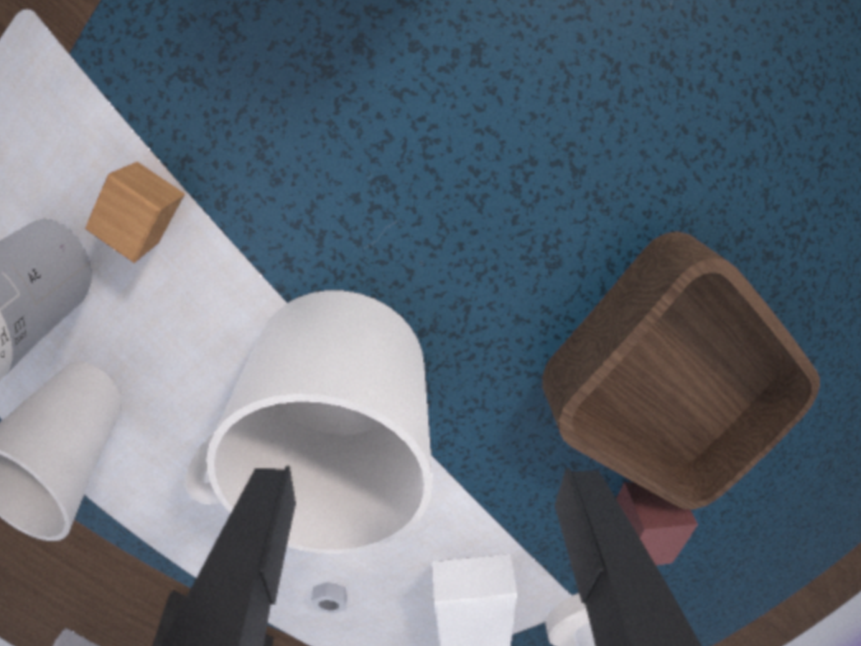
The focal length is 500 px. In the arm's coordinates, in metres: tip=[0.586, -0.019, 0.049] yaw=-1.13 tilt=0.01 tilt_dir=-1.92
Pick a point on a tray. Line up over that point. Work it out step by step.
Tray: pixel (680, 374)
Going straight down, the gripper lands at: (414, 270)
Error right in the picture ≈ 0.157 m
Error up in the picture ≈ -0.054 m
Picture right, in the arm's axes = (cos(yaw), sin(yaw)) = (cos(-1.13), sin(-1.13)) = (0.427, -0.904)
Picture up, in the arm's axes = (-sin(yaw), cos(yaw)) = (0.904, 0.427)
Move = error right × picture right + error up × picture up = 0.157 × (0.427, -0.904) + (-0.054) × (0.904, 0.427) = (0.018, -0.165) m
Goal = tip + move = (0.586, -0.019) + (0.018, -0.165) = (0.604, -0.184) m
Length of the move = √(0.018² + (-0.165)²) = 0.166 m
Lined up already (within 0.02 m)? 0.166 ≥ 0.02, so no
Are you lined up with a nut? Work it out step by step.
Nut: pixel (330, 592)
Going straight down, the gripper lands at: (414, 270)
Error right in the picture ≈ -0.054 m
Error up in the picture ≈ -0.254 m
Picture right, in the arm's axes = (cos(yaw), sin(yaw)) = (cos(-1.13), sin(-1.13)) = (0.427, -0.904)
Picture up, in the arm's axes = (-sin(yaw), cos(yaw)) = (0.904, 0.427)
Move = error right × picture right + error up × picture up = -0.054 × (0.427, -0.904) + (-0.254) × (0.904, 0.427) = (-0.253, -0.060) m
Goal = tip + move = (0.586, -0.019) + (-0.253, -0.060) = (0.333, -0.079) m
Length of the move = √((-0.253)² + (-0.060)²) = 0.260 m
Lined up (within 0.02 m)? 0.260 ≥ 0.02, so no
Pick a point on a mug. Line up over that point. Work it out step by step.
Mug: pixel (321, 442)
Going straight down, the gripper lands at: (414, 270)
Error right in the picture ≈ -0.047 m
Error up in the picture ≈ -0.095 m
Picture right, in the arm's axes = (cos(yaw), sin(yaw)) = (cos(-1.13), sin(-1.13)) = (0.427, -0.904)
Picture up, in the arm's axes = (-sin(yaw), cos(yaw)) = (0.904, 0.427)
Move = error right × picture right + error up × picture up = -0.047 × (0.427, -0.904) + (-0.095) × (0.904, 0.427) = (-0.106, 0.002) m
Goal = tip + move = (0.586, -0.019) + (-0.106, 0.002) = (0.480, -0.017) m
Length of the move = √((-0.106)² + 0.002²) = 0.106 m
Lined up already (within 0.02 m)? 0.106 ≥ 0.02, so no
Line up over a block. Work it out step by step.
Block: pixel (134, 210)
Going straight down, the gripper lands at: (414, 270)
Error right in the picture ≈ -0.118 m
Error up in the picture ≈ 0.040 m
Picture right, in the arm's axes = (cos(yaw), sin(yaw)) = (cos(-1.13), sin(-1.13)) = (0.427, -0.904)
Picture up, in the arm's axes = (-sin(yaw), cos(yaw)) = (0.904, 0.427)
Move = error right × picture right + error up × picture up = -0.118 × (0.427, -0.904) + 0.040 × (0.904, 0.427) = (-0.014, 0.124) m
Goal = tip + move = (0.586, -0.019) + (-0.014, 0.124) = (0.572, 0.105) m
Length of the move = √((-0.014)² + 0.124²) = 0.125 m
Lined up already (within 0.02 m)? 0.125 ≥ 0.02, so no
